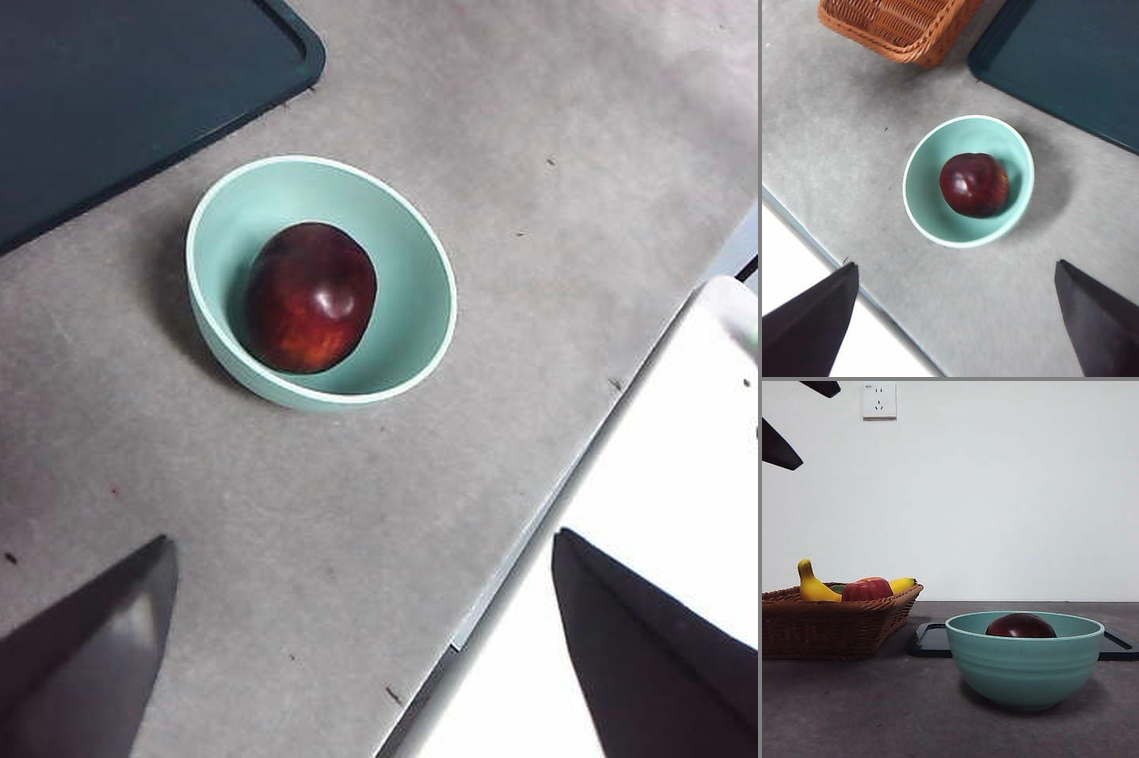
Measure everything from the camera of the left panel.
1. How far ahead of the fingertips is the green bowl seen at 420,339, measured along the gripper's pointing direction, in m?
about 0.221 meters
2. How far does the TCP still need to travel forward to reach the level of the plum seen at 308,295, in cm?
about 18.5 centimeters
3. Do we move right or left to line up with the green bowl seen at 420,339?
right
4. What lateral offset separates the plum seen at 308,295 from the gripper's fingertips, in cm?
left 2.5 centimeters
